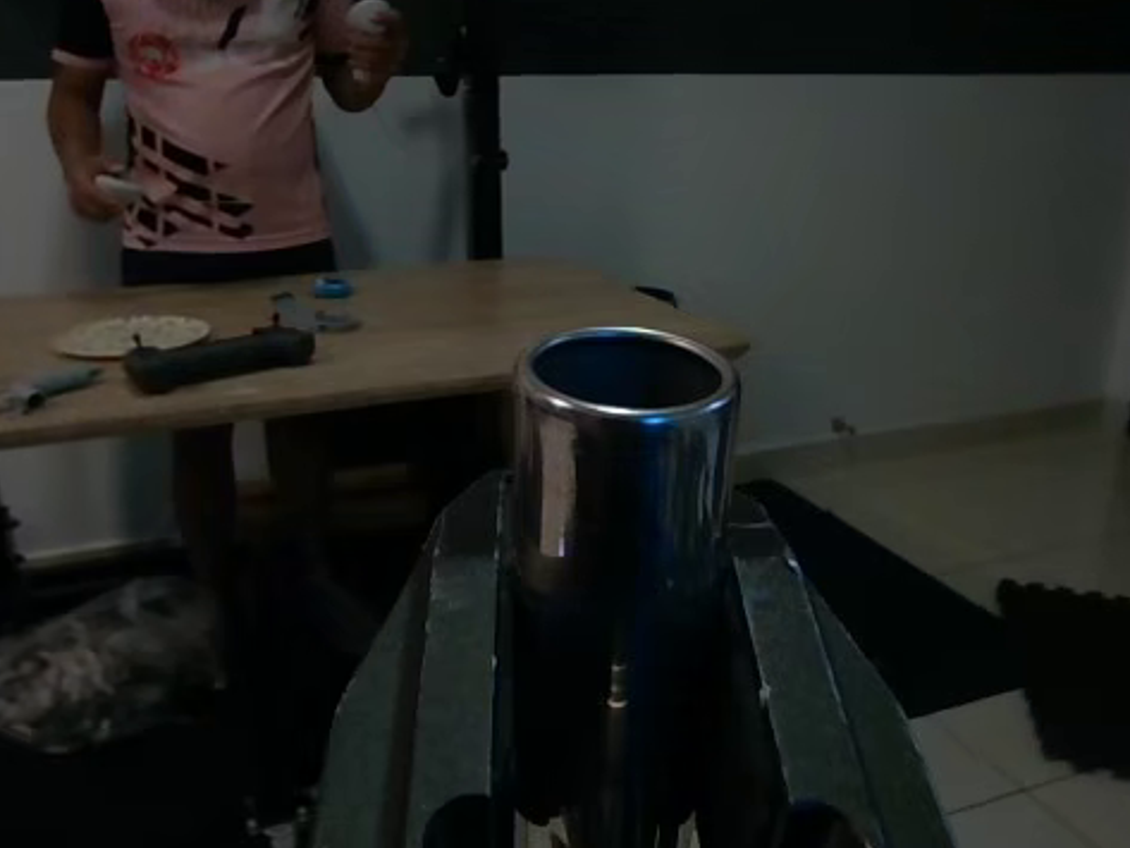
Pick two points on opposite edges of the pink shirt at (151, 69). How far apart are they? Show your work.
Physical size ≈ 34.1 cm
Opposite edges: (55, 62), (312, 83)
Apparent size = √((312 - 55)² + (83 - 62)²) = 258 px
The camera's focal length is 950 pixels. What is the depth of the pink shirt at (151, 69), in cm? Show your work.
Distance = focal length · physical size / apparent size = 950 · 34.1 / 258 = 125.6 cm
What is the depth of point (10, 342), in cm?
101.4
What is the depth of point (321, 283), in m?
1.219
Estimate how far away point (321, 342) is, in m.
1.021
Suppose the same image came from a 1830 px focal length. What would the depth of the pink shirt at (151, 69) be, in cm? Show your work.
Distance = focal length · physical size / apparent size = 1830 · 34.1 / 258 = 241.9 cm
